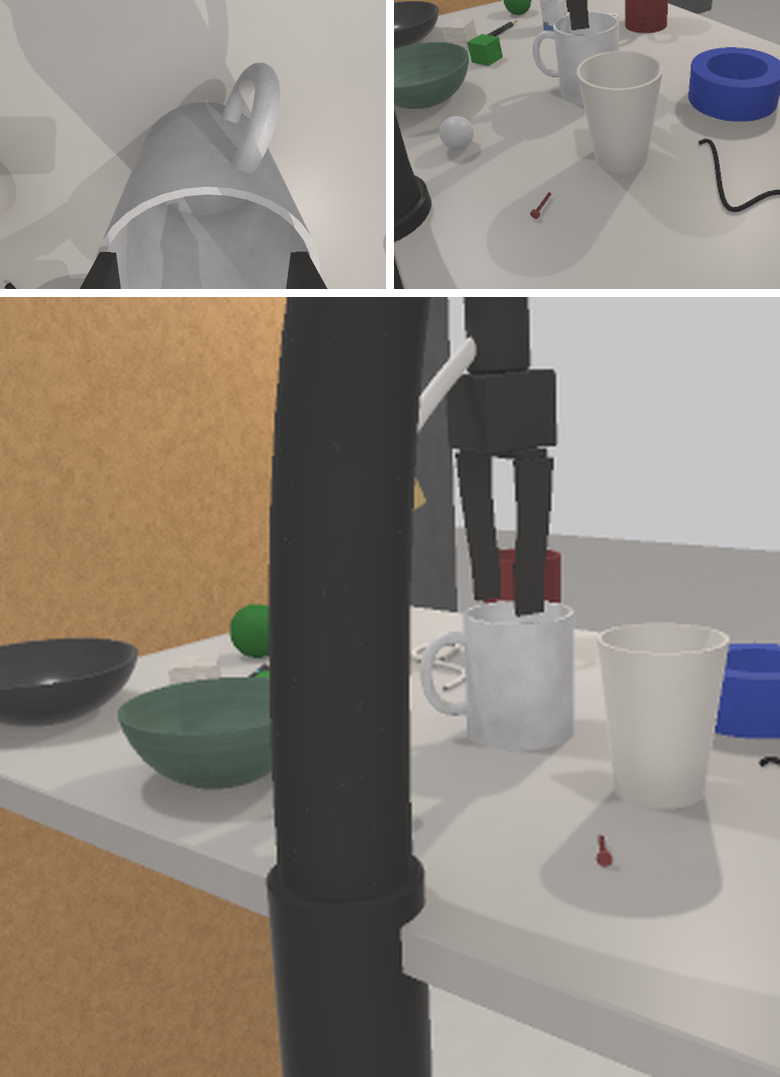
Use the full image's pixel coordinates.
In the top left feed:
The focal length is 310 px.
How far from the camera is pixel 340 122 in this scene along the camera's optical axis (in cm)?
19.7

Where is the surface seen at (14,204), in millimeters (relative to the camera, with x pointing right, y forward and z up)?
(-129, 228, -43)

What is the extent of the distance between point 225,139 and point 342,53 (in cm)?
9.8

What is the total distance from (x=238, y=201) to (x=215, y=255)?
45 mm

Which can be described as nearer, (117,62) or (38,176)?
(117,62)

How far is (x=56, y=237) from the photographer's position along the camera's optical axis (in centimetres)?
24.0

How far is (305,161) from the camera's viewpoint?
209 mm

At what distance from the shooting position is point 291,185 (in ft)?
0.713

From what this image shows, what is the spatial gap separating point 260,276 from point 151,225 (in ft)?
0.228

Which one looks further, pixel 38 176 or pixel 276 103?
pixel 38 176

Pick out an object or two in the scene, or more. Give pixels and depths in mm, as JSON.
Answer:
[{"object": "mug", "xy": [209, 229], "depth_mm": 209}]

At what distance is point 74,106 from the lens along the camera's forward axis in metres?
0.197

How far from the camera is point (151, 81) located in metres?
0.189

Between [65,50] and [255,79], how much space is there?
0.396 feet

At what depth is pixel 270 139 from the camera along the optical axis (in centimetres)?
11.0

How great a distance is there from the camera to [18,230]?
9.36 inches

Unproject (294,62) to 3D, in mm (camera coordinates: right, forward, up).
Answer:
(61, 182, 50)

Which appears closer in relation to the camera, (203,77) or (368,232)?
(203,77)
